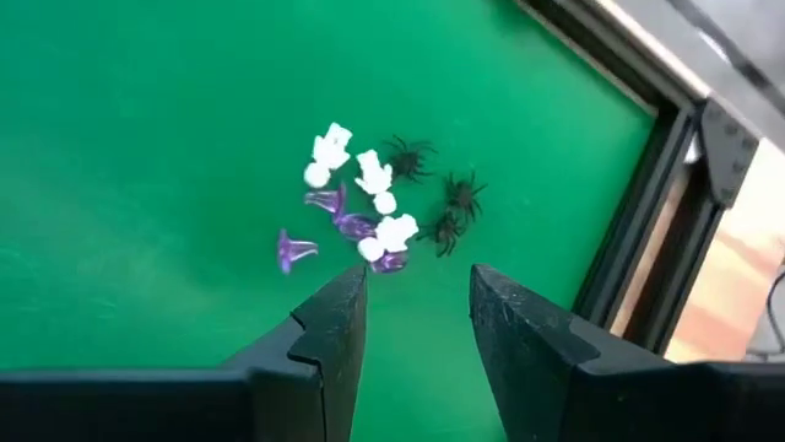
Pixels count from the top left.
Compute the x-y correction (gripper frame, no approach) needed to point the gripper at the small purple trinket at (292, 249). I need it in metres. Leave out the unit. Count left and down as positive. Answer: [0.063, 0.037]
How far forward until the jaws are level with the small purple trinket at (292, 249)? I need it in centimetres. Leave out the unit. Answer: 10.3
